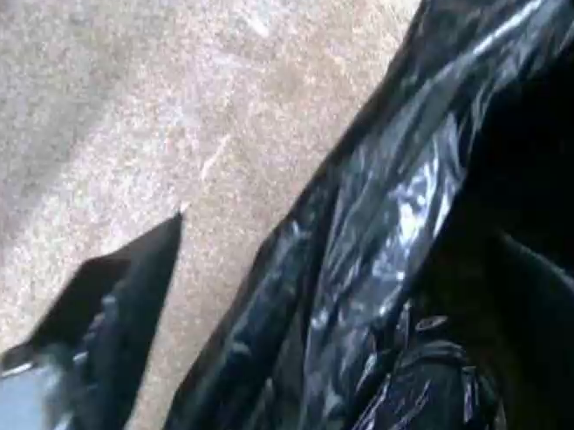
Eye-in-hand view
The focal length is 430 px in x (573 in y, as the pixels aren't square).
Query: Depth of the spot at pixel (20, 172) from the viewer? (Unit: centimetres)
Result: 33.2 centimetres
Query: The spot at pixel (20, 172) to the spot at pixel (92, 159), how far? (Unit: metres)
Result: 0.052 metres
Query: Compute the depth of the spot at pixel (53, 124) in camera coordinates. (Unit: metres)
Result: 0.340 metres
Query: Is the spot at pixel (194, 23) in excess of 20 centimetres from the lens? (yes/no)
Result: yes
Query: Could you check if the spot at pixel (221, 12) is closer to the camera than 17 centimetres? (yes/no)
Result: no
